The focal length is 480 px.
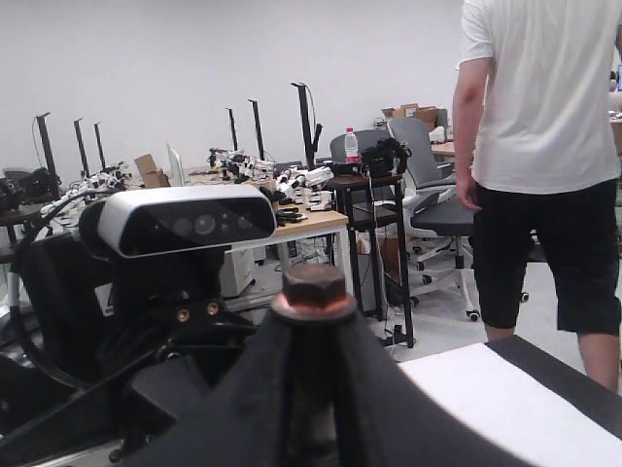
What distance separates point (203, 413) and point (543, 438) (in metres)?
0.649

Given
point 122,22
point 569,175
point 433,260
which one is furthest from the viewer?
point 122,22

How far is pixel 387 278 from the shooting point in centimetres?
263.7

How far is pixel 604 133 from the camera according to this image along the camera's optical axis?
1288mm

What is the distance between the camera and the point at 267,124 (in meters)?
4.566

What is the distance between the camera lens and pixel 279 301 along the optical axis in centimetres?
11.1

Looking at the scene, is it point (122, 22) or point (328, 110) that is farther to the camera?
point (328, 110)

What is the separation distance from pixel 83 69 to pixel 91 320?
14.560 feet

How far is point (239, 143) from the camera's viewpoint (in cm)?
450.3

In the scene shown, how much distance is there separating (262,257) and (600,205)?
2.676 m

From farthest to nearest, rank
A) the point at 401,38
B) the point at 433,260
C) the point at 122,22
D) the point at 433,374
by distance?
the point at 401,38, the point at 122,22, the point at 433,260, the point at 433,374

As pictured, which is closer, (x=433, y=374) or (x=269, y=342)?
(x=269, y=342)

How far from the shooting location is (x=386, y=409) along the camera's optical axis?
0.075m

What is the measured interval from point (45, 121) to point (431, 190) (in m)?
1.975

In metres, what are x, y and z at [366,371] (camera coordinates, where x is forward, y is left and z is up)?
(0.086, -0.010, -0.029)

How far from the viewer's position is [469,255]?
9.648 feet

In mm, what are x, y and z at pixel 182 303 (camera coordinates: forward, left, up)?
(210, 57, -40)

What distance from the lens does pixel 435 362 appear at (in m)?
0.785

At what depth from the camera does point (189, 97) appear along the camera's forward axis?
4.373 m

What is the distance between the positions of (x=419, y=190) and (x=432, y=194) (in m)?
0.250

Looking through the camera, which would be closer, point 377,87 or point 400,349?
point 400,349

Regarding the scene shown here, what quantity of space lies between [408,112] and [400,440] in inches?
191.37

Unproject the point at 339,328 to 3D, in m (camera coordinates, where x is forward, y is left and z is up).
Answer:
(0.103, -0.006, -0.025)
